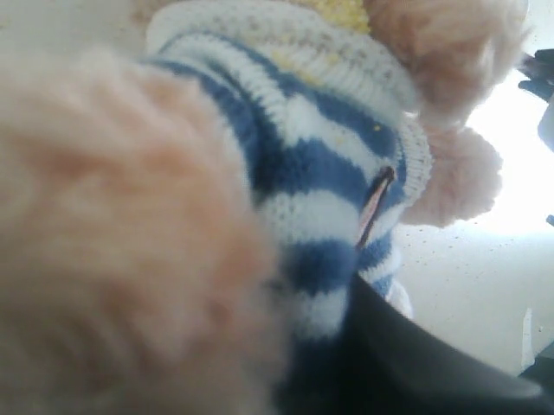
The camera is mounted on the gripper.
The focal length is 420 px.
Query: Give me the depth of point (497, 309).
Result: Roughly 47.6 cm.
Query: Find the distance between point (462, 250) and the camera.
Result: Roughly 43.0 cm.
Query: Does the gap between the lens and point (443, 322) exceed 71 cm? Write 1 for yes and 0 for no.
Result: 0
